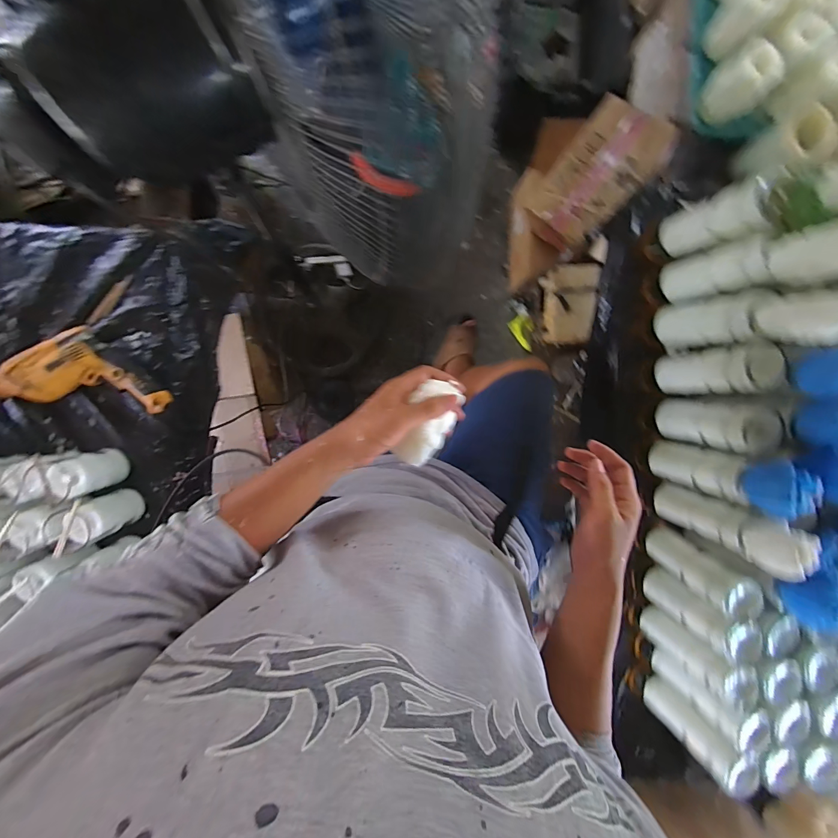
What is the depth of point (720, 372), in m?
0.559
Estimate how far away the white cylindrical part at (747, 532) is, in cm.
59.2
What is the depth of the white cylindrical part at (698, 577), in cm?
64.2
